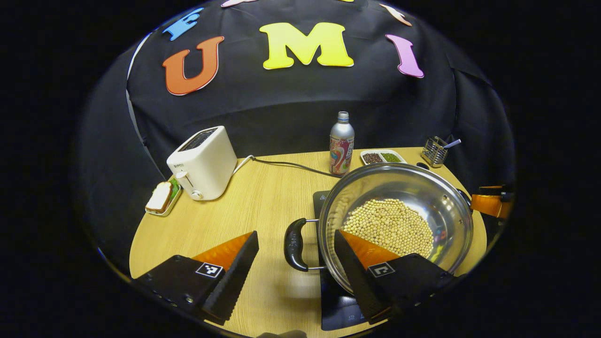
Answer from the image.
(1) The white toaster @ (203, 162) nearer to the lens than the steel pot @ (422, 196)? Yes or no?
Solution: no
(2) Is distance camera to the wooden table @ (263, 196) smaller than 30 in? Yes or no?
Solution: yes
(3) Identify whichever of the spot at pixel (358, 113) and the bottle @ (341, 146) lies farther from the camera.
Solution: the spot at pixel (358, 113)
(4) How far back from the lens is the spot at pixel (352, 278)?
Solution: 3.0 in
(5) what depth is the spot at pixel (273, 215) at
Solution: 12.8 in
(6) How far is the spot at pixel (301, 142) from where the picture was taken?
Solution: 23.7 in
